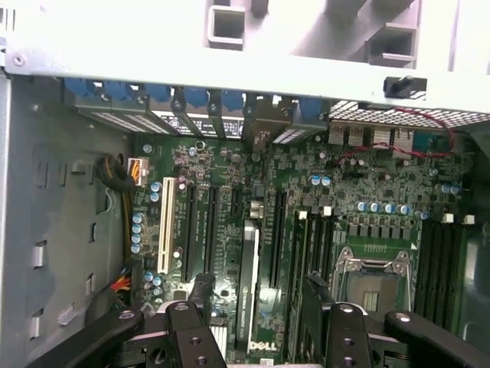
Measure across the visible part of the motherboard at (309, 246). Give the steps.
True size ≈ 31.0 cm
Endpoints: (131, 251), (460, 242)
Apparent size = √((460 − 131)² + (251 − 242)²) = 329 px
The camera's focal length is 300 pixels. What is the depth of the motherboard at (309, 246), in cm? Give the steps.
Depth = focal length × true size ÷ apparent size = 300 × 31.0 ÷ 329 = 28.3 cm
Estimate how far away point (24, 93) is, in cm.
14.0
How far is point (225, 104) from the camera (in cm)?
16.3
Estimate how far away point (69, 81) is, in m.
0.15
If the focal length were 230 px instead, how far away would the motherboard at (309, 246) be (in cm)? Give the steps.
Depth = focal length × true size ÷ apparent size = 230 × 31.0 ÷ 329 = 21.7 cm
